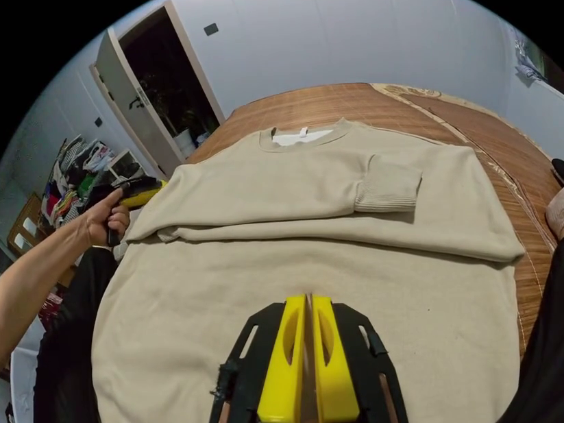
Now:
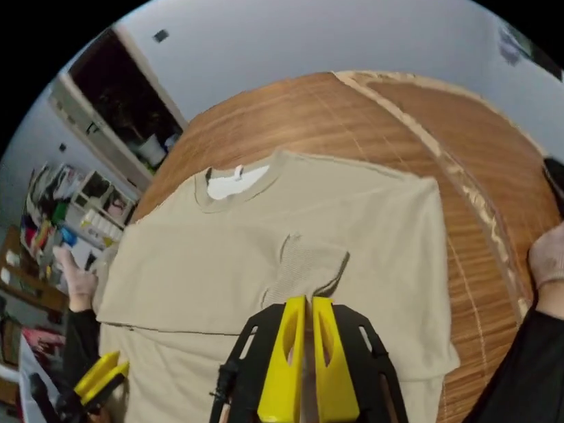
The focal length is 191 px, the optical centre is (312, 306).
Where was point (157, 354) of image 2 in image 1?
[202, 255]
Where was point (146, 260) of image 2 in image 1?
[203, 184]
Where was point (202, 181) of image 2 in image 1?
[267, 135]
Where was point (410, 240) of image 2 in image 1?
[463, 174]
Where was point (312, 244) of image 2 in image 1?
[391, 162]
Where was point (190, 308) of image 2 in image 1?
[262, 203]
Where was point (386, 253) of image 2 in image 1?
[448, 179]
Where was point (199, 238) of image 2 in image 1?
[270, 164]
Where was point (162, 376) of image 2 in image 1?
[201, 276]
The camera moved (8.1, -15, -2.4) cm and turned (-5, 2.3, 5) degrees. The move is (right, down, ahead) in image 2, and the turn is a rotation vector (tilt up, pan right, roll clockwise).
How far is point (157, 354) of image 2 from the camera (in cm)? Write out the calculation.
Match in image 1: (202, 255)
Lens distortion: too large to triangulate
Depth by eye ≈ 23.8 cm
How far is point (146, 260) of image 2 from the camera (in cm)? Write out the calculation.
Match in image 1: (203, 184)
Lens distortion: too large to triangulate
Depth by eye ≈ 28.2 cm
